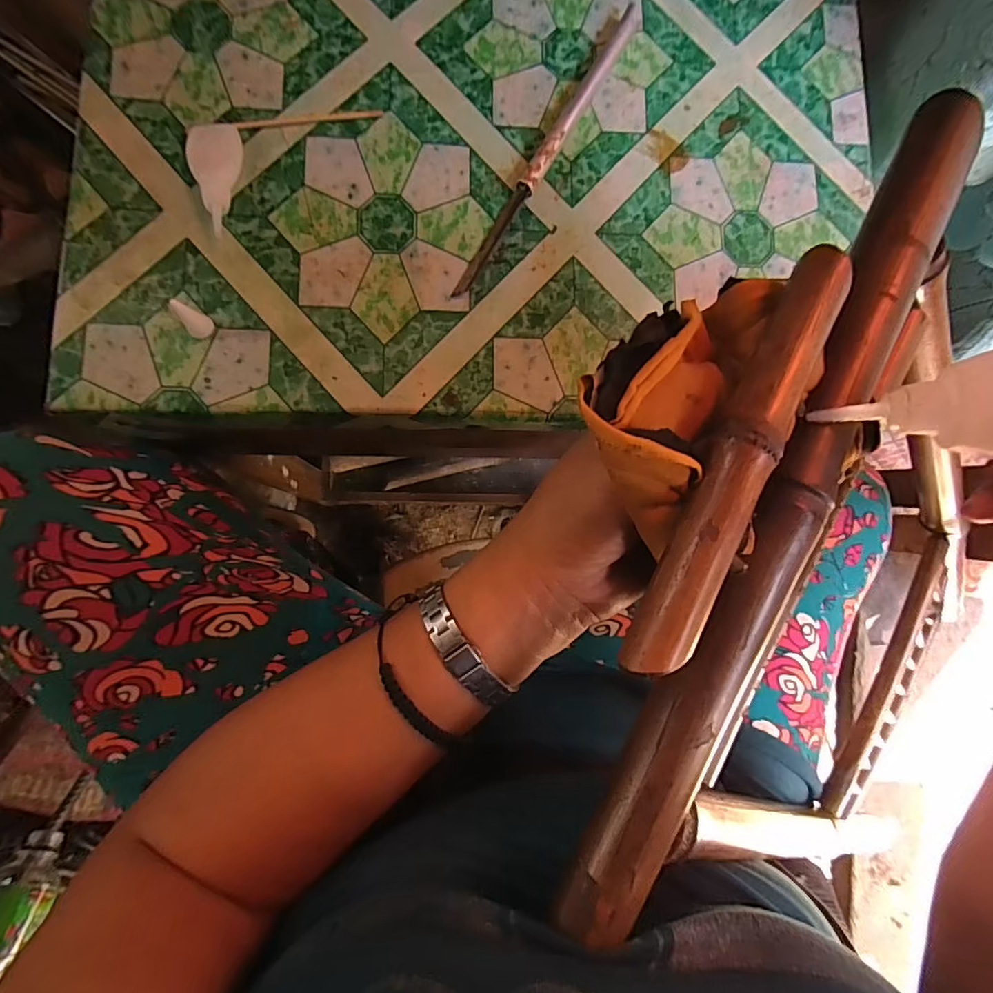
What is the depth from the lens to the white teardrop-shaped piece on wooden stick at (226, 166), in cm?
31.9
